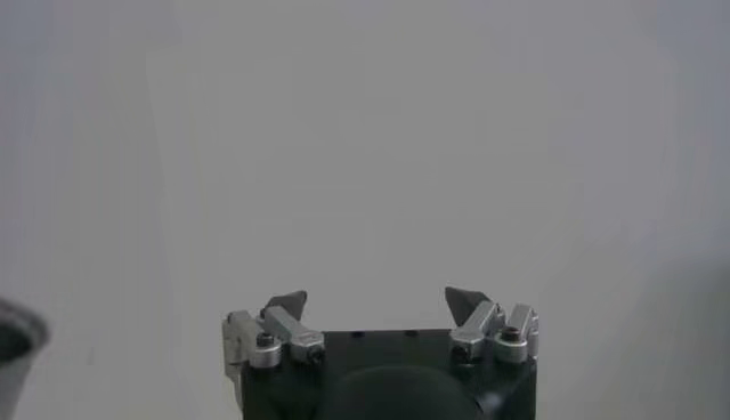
Say the depth of pixel column 631, row 392. Roughly is fine.
Answer:
0.47 m.
Depth estimate for pixel column 90, row 292, please. Roughly is fine.
Answer:
0.49 m.
What's the distance from my viewpoint to pixel column 504, row 124? Roughly is fine.
Answer:
0.52 m.
Can you tell how far pixel column 585, row 105 is from the camera? Roughly is fine.
Answer:
0.52 m.
From the camera, how far is pixel column 413, row 182? Roughly is fine.
Answer:
0.51 m.
Kindly provide the distance between pixel column 585, row 105 and pixel column 504, row 124. Roughly is fine.
Answer:
0.12 m.
What is the depth value of pixel column 284, row 282? Roughly is fine.
Answer:
0.48 m.
